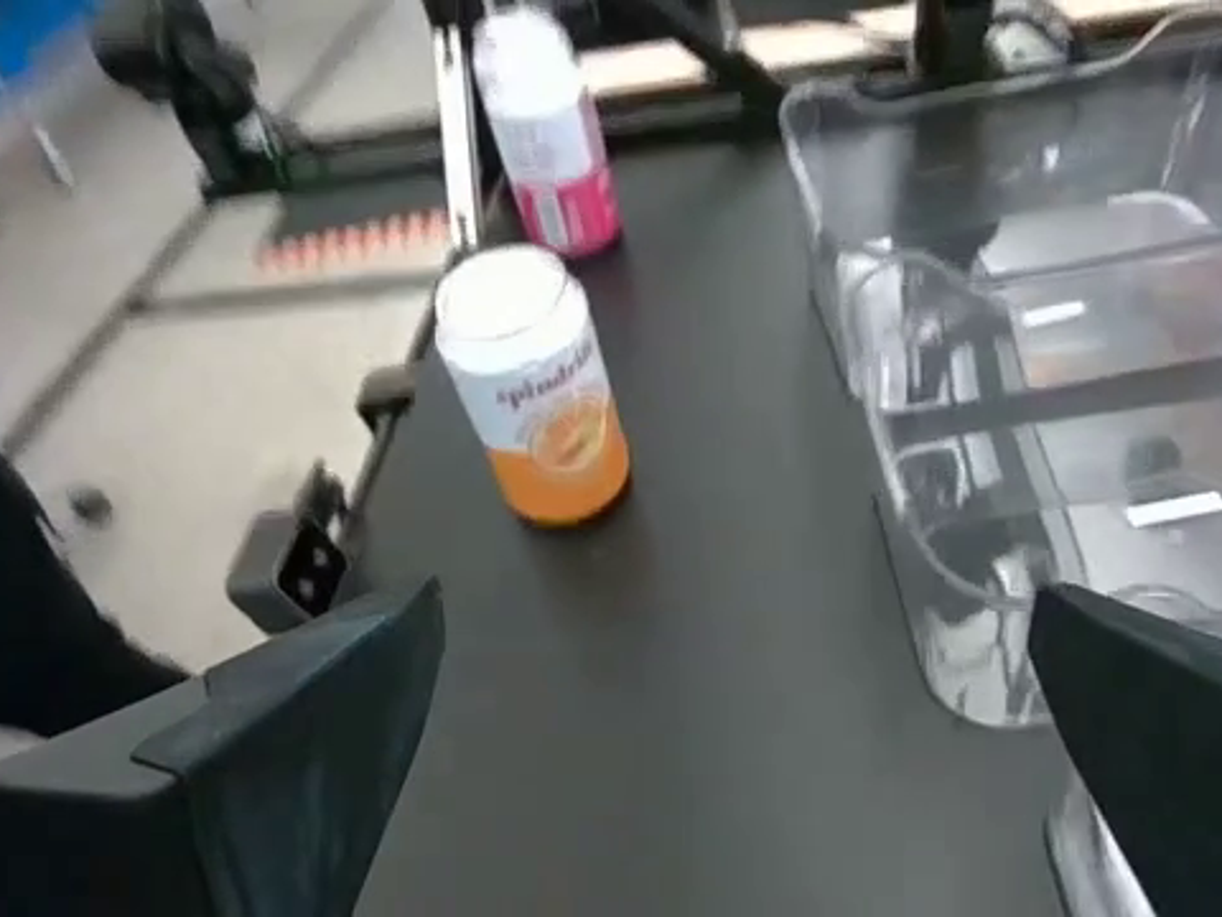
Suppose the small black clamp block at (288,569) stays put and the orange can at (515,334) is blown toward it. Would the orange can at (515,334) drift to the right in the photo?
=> no
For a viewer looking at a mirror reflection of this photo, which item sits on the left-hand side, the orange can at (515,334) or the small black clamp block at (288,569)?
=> the orange can
